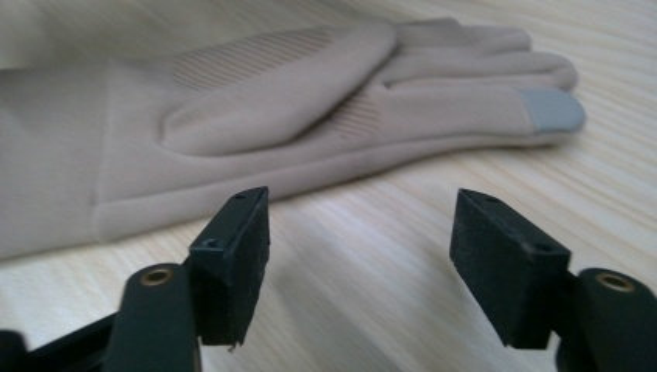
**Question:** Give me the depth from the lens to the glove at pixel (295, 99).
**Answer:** Estimated at 13.1cm.

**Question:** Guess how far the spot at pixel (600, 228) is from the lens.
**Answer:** Around 12.0cm.

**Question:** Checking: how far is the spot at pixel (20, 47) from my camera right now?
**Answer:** Roughly 18.3cm from the viewpoint.

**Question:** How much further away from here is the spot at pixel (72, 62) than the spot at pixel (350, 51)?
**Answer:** 3.2cm farther.

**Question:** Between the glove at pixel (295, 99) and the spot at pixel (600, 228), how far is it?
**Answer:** 12.2cm or so.

